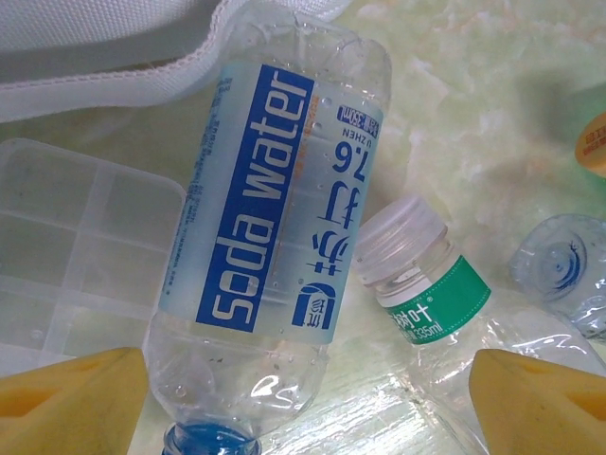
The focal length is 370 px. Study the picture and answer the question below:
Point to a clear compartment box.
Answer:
[66, 246]

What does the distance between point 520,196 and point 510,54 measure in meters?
0.074

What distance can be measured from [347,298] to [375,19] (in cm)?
13.1

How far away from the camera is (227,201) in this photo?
0.337ft

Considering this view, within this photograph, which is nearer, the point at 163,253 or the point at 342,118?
the point at 342,118

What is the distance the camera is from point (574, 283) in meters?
0.145

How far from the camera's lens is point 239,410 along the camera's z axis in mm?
109

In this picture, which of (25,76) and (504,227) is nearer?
(25,76)

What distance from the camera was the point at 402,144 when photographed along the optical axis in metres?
0.176

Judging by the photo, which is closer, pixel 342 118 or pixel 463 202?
pixel 342 118

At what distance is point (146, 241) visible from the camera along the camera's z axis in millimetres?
147

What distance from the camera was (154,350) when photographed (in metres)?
0.108

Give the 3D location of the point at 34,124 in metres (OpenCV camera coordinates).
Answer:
(-0.102, -0.039, 0.139)

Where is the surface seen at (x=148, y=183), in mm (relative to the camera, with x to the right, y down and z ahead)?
(-62, -17, 148)

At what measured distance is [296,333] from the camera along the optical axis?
0.107m

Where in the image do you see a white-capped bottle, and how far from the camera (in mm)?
(426, 285), 135 mm

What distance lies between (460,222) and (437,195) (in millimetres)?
18

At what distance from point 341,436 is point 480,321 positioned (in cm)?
8.3

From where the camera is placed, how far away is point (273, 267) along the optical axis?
104 mm
